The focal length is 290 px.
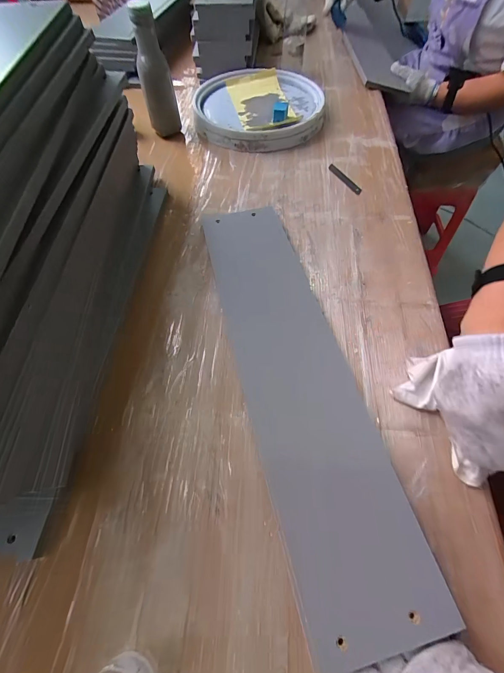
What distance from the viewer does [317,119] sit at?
2.157 ft

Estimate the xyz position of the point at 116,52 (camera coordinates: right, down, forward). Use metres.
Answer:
(-0.343, -0.721, 0.734)

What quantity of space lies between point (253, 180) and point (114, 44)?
0.554m

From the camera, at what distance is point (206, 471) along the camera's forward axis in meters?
0.329

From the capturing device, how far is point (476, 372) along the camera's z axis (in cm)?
26.8

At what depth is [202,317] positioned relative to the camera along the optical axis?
1.397ft

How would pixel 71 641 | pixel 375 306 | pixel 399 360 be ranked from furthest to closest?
pixel 375 306, pixel 399 360, pixel 71 641

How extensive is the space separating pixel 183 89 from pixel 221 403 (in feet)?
3.072

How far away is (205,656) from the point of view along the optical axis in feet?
0.861

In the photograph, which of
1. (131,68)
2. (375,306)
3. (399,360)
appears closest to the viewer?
(399,360)

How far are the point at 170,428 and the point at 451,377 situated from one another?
1.015 ft

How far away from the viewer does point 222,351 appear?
40.0 cm

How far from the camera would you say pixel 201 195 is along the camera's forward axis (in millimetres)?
561

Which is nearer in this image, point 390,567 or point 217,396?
point 390,567

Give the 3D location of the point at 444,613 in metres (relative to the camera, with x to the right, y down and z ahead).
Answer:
(0.162, 0.232, 0.249)

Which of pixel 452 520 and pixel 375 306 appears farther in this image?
pixel 375 306

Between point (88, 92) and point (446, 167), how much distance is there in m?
1.319

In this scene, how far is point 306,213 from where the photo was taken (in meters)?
0.531

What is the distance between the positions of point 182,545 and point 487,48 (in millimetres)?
1253

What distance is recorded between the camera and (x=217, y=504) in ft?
1.038

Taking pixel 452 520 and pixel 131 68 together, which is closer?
pixel 452 520

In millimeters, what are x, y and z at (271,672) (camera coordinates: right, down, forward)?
(17, 287, 255)

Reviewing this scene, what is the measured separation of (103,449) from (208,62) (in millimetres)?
934
